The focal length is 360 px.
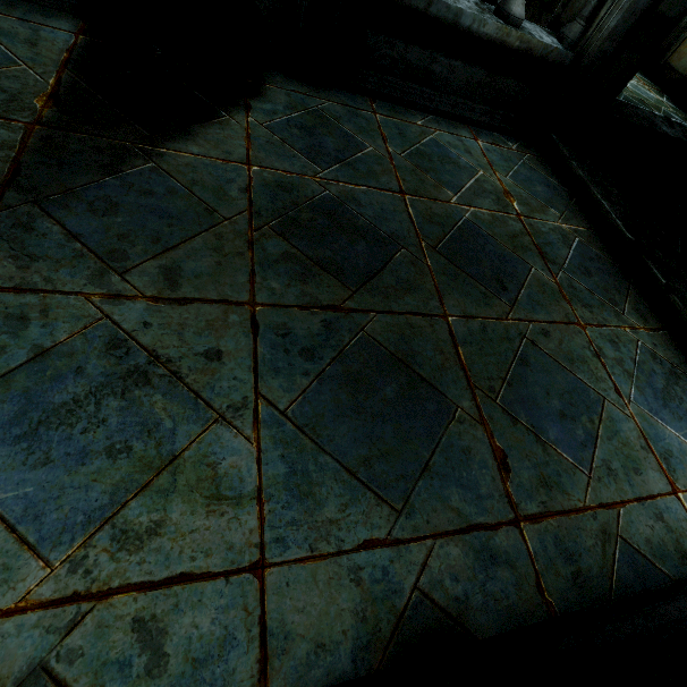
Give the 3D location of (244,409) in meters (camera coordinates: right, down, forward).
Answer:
(-0.50, 0.33, 1.84)

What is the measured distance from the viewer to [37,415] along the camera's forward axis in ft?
5.15

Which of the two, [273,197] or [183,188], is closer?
[183,188]

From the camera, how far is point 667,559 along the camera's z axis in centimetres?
211

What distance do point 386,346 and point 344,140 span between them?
2323mm

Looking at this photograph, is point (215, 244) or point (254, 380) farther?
point (215, 244)

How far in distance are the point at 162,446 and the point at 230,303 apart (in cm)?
88

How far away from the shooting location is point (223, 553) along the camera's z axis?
4.93ft

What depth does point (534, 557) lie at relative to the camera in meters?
1.88

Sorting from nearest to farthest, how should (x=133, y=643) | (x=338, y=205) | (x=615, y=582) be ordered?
1. (x=133, y=643)
2. (x=615, y=582)
3. (x=338, y=205)

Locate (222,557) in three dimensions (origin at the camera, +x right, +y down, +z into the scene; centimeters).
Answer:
(-49, 88, 150)

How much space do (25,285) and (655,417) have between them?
4.18m

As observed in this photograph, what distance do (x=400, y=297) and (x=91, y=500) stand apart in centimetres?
206

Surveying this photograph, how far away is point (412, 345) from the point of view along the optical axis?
7.86 feet

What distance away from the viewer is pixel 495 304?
288 cm

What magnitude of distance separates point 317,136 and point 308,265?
1664 mm

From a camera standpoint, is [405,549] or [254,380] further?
[254,380]

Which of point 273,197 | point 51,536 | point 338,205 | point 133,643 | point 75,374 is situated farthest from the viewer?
point 338,205

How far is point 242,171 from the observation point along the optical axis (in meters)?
2.81

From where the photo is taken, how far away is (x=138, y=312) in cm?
195

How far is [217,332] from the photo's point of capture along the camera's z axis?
2.03 m

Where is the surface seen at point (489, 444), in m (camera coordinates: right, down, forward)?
(0.88, 0.61, 2.17)

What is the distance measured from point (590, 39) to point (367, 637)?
5.92 meters
